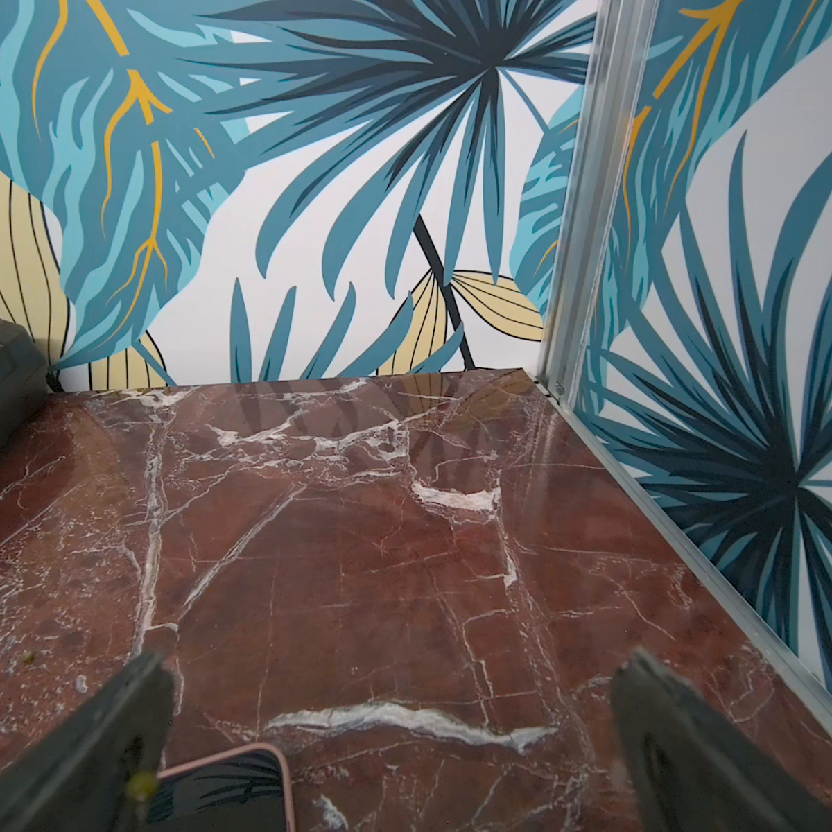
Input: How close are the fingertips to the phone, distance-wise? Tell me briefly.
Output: 0.140 meters.
